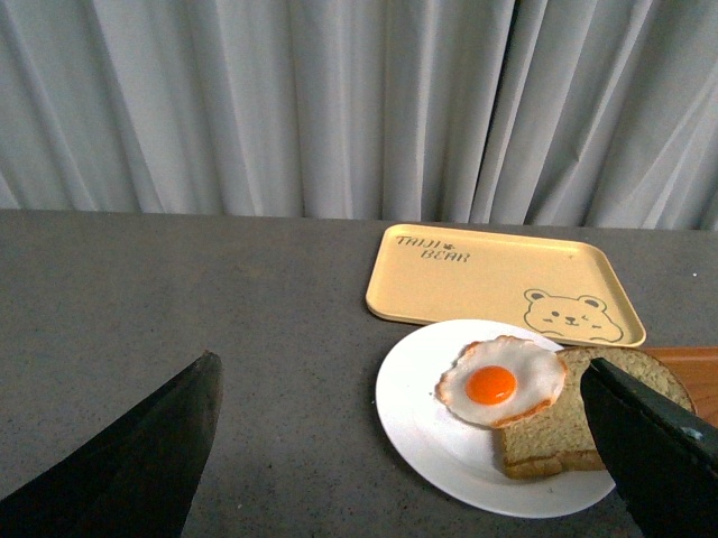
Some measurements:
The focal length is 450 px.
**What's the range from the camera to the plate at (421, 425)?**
37.3 cm.

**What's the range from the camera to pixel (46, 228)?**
70.9 cm.

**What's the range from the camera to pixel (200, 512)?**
31.4 cm.

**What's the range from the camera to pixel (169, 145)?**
67.7 cm.

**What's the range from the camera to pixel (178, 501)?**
8.3 cm.

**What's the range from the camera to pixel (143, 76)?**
61.3 cm.

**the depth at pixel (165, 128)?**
66.2 cm.

